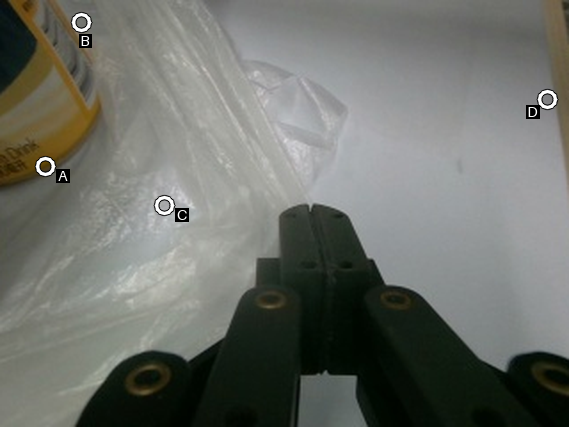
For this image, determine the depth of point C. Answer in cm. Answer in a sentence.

The range from the camera to point C is 12cm.

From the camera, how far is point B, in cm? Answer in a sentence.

Point B sits 15cm from the camera.

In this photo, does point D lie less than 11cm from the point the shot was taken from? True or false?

False.

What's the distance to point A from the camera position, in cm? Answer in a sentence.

The range from the camera to point A is 12cm.

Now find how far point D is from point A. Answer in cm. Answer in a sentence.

Measured point to point, point A and point D are 18cm apart.

